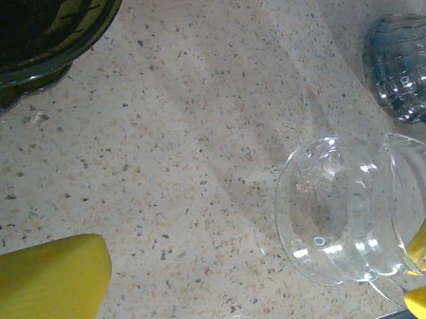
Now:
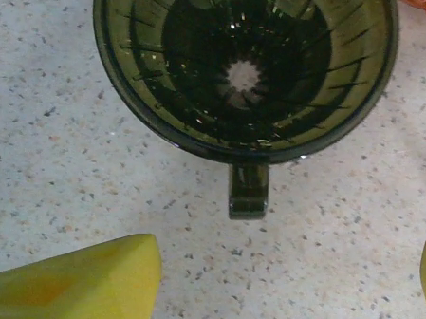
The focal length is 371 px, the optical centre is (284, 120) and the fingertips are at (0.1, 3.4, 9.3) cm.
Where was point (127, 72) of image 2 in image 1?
out of view
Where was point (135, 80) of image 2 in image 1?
out of view
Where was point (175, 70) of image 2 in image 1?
out of view
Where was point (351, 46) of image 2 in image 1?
out of view
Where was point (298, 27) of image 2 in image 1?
out of view
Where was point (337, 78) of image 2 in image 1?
[69, 7]
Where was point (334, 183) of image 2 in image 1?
[95, 135]
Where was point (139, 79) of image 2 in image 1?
out of view
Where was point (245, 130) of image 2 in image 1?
out of view
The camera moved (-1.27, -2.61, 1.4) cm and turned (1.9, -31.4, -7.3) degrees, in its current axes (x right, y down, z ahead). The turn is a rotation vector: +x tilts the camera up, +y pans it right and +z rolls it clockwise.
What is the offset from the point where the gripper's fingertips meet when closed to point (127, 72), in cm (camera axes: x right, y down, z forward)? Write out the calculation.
Match in image 1: out of view, so can't triangulate
Depth ≈ 12.0 cm
Right of the camera = (x - centre x) * depth / focal length = (127 - 284) * 12.0 / 371 = -5.1 cm
Down from the camera = (y - centre y) * depth / focal length = (72 - 120) * 12.0 / 371 = -1.6 cm
Offset = (right, down, depth) - fingertips = (-5.1, -1.6, 12.0) - (0.1, 3.4, 9.3) = (-5.2, -5.0, 2.7) cm
Is that point where the fingertips would close? no
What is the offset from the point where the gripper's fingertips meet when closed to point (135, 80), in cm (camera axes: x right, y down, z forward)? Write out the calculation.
Match in image 1: out of view, so can't triangulate
Depth ≈ 12.2 cm
Right of the camera = (x - centre x) * depth / focal length = (135 - 284) * 12.2 / 371 = -4.9 cm
Down from the camera = (y - centre y) * depth / focal length = (80 - 120) * 12.2 / 371 = -1.3 cm
Offset = (right, down, depth) - fingertips = (-4.9, -1.3, 12.2) - (0.1, 3.4, 9.3) = (-5.0, -4.7, 2.9) cm
Is that point where the fingertips would close? no
